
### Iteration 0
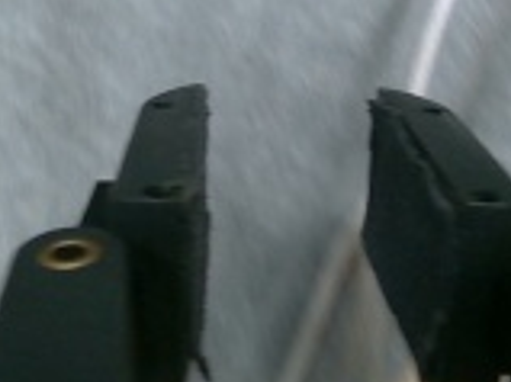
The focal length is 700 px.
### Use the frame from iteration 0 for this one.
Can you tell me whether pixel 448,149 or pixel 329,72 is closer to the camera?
pixel 448,149

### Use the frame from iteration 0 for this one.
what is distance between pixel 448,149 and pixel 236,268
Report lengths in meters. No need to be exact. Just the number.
0.07


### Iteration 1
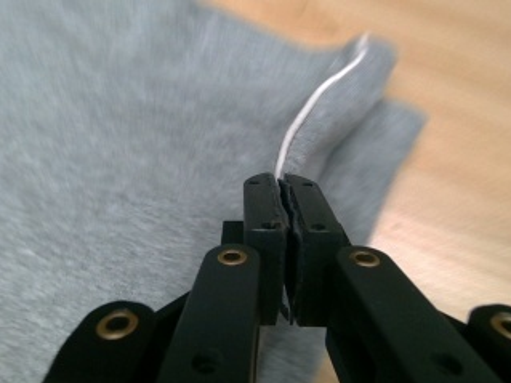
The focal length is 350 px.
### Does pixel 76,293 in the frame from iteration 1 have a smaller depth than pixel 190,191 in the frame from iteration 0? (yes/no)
No.

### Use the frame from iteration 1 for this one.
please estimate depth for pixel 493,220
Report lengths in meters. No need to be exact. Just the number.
0.13

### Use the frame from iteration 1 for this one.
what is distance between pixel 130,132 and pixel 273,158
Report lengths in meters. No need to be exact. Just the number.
0.06

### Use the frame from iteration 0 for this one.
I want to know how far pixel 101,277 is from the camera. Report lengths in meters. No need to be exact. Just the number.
0.07

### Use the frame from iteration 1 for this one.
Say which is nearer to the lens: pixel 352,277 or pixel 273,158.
pixel 352,277

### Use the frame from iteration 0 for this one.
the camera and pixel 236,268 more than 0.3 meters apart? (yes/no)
No.

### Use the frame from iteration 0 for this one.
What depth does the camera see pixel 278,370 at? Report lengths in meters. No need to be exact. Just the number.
0.14

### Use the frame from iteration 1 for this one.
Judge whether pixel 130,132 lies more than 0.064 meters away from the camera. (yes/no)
Yes.

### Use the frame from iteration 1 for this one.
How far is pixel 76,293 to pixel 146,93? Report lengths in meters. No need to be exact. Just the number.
0.09

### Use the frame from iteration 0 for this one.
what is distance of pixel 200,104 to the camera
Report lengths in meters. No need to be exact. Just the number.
0.10

